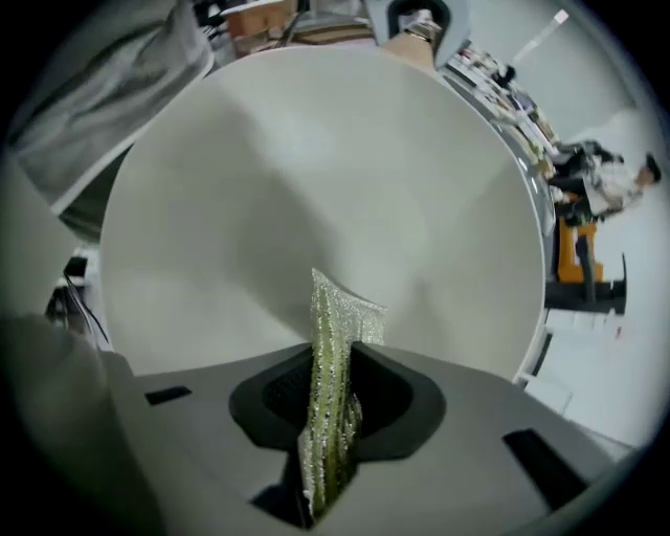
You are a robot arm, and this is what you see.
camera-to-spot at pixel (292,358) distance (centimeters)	8.3
